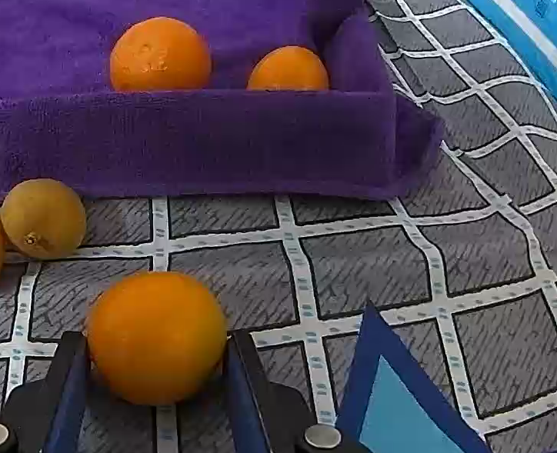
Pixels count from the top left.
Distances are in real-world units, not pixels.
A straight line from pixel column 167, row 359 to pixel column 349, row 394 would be 5.2cm long.
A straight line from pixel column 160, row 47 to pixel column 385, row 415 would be 14.8cm long.
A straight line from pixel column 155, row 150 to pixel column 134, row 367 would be 7.3cm long.
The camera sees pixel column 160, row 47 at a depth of 16.8cm.
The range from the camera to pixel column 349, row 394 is 12.4cm.
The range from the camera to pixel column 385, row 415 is 12.1cm.
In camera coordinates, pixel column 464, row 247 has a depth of 15.4cm.
